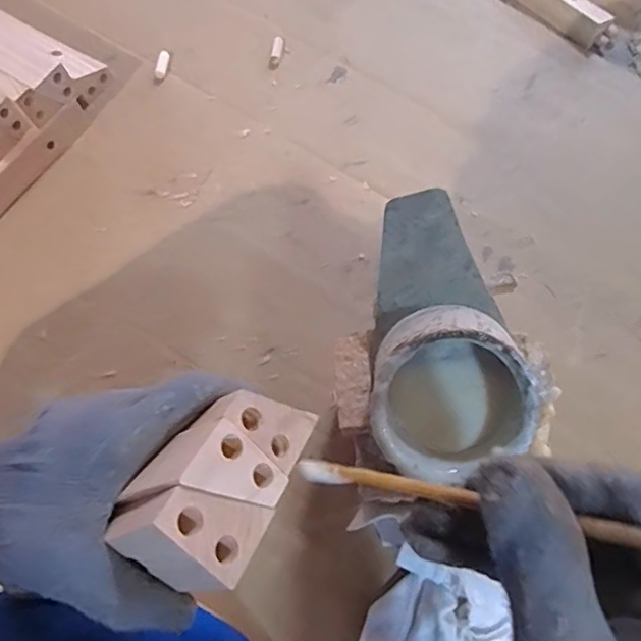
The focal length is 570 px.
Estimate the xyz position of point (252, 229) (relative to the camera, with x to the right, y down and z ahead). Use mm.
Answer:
(-62, -84, 526)

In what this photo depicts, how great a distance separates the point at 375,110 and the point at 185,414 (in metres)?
0.422

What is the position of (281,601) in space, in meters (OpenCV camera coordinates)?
(-0.027, 0.207, 0.431)

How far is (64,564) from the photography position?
0.229 meters

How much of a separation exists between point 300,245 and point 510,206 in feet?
0.659

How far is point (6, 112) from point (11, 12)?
19.7 centimetres

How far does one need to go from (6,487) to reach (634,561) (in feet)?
0.753

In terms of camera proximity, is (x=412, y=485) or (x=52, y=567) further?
(x=52, y=567)

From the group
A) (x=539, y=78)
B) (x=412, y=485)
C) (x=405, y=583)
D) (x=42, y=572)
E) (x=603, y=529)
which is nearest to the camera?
(x=603, y=529)

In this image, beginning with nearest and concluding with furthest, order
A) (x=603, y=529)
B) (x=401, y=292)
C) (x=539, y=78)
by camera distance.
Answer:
(x=603, y=529)
(x=401, y=292)
(x=539, y=78)

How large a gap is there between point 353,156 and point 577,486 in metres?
0.449

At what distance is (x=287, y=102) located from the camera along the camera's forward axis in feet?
1.881

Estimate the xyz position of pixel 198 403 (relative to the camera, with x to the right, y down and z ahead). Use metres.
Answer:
(-0.053, 0.036, 0.255)

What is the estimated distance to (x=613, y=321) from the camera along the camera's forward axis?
0.488 m

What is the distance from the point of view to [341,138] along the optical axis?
56.0 cm

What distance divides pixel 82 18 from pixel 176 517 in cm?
59.7

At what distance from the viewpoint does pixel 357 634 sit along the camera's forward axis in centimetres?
41.7

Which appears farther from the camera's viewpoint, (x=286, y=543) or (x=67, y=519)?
(x=286, y=543)

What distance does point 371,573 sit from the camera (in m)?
0.428

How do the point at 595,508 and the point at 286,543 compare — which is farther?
the point at 286,543

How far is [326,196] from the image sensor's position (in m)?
0.540

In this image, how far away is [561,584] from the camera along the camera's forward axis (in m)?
0.145

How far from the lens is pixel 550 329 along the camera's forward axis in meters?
0.487
